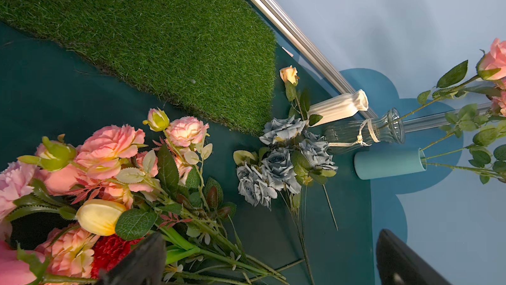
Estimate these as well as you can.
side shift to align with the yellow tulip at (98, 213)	Left: 7.1 inches.
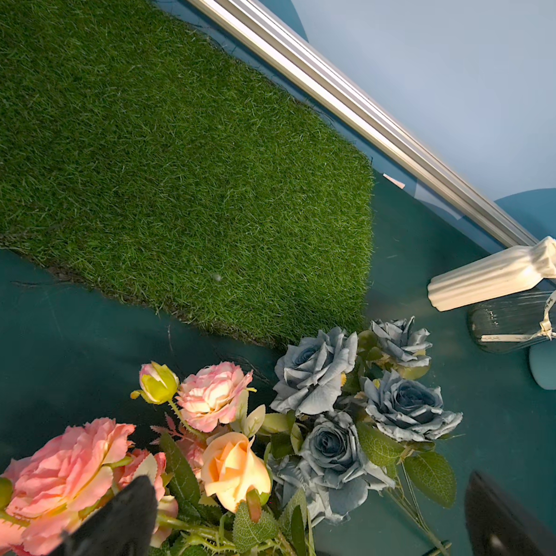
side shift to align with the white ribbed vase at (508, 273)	Right: 10.5 inches.
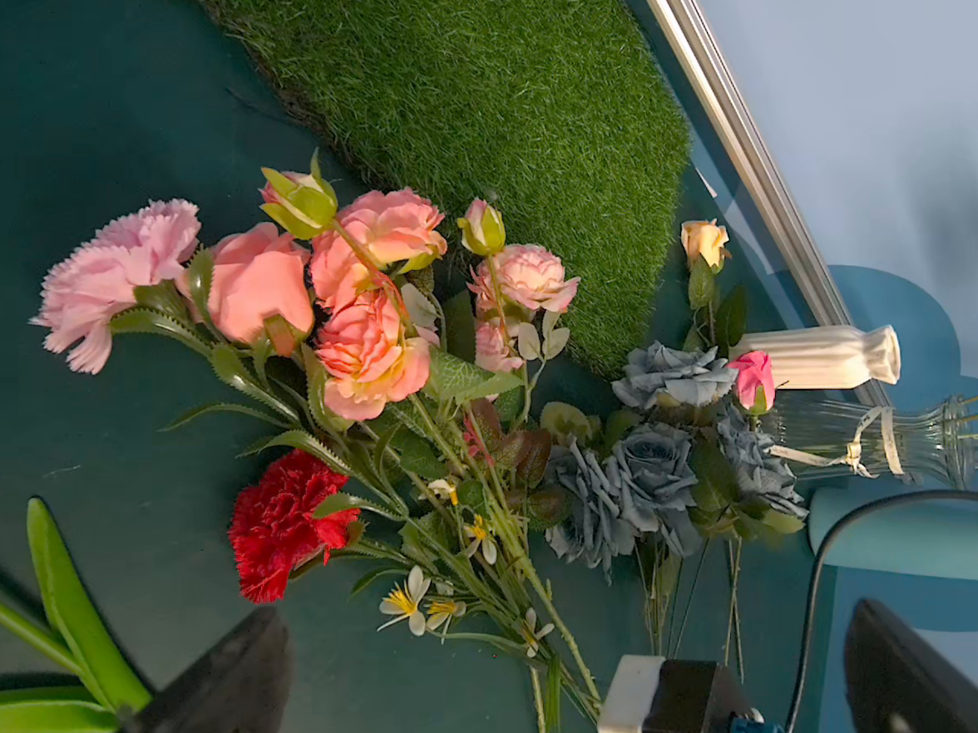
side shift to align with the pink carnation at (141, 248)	Left: 6.6 inches.
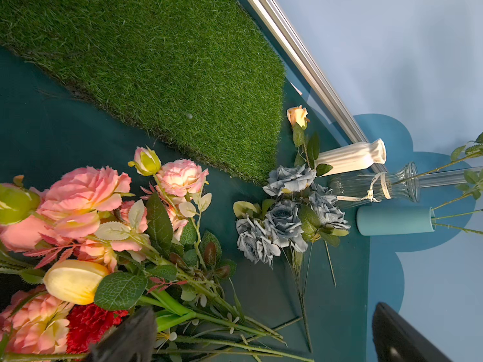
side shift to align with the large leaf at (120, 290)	Left: 5.1 inches.
